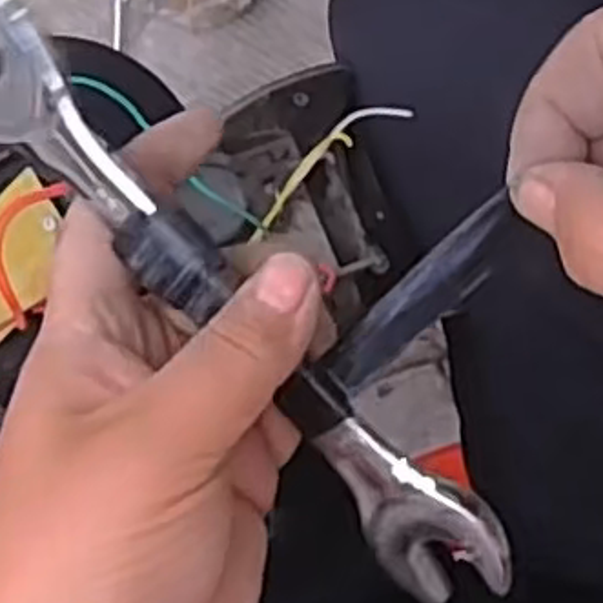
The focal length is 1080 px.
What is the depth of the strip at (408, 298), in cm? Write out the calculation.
Edges: (336, 384), (513, 212)
Physical size ~ 6.1 cm
Size in the image = sqrt((513 - 336)**2 + (384 - 212)**2) = 247 px
Depth = focal length * physical size / size in the image = 1080 * 6.1 / 247 = 26.7 cm
